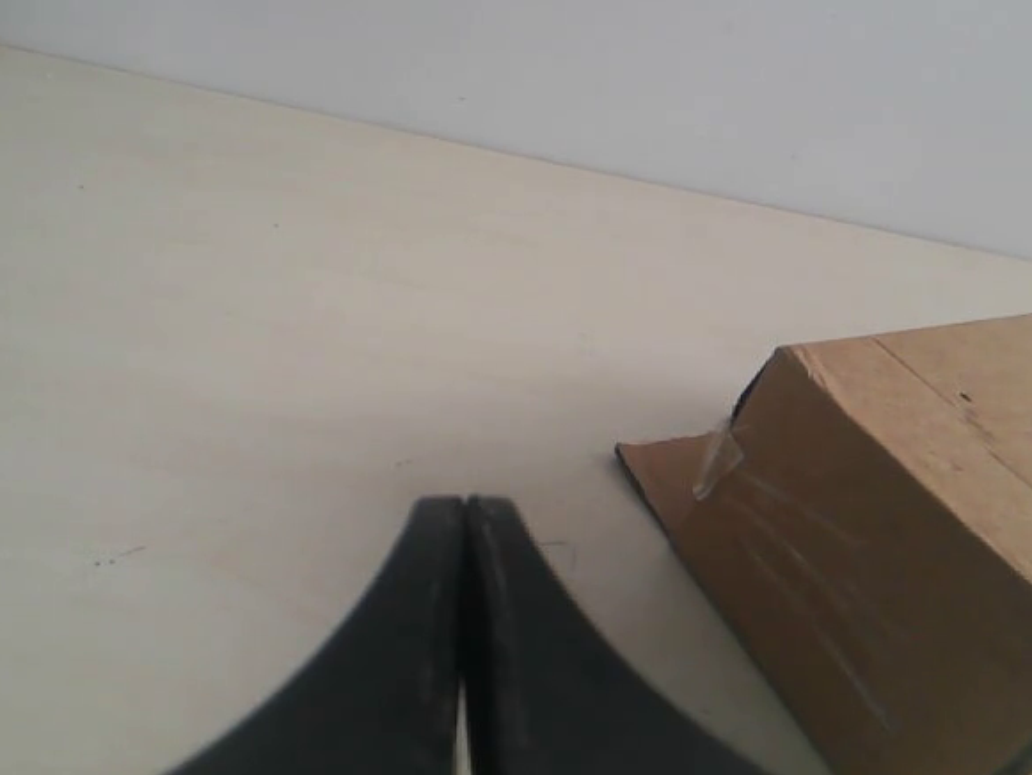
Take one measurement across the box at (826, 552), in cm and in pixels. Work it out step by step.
Physical span ≈ 14.2 cm
Opposite edges: (826, 342), (826, 758)
Span in the image = 758 - 342 = 416 px
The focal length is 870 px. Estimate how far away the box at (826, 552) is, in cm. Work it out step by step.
Depth = focal length * physical span / span in the image = 870 * 14.2 / 416 = 29.7 cm
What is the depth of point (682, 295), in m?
0.554
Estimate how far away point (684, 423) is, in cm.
44.4
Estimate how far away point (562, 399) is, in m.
0.444
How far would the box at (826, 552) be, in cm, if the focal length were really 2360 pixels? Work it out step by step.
Depth = focal length * physical span / span in the image = 2360 * 14.2 / 416 = 80.6 cm
